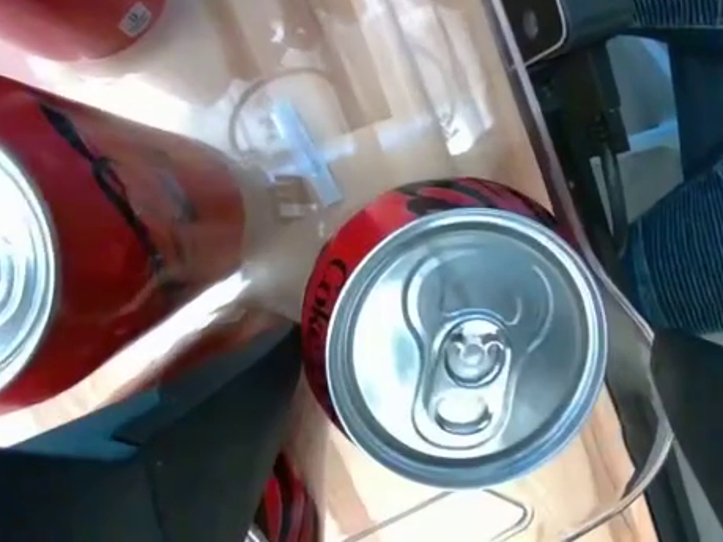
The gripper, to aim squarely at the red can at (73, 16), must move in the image up.
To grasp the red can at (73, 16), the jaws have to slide left.
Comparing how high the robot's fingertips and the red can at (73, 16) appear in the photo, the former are lower.
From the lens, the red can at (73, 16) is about 0.152 metres away.
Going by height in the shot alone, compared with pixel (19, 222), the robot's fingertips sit lower.
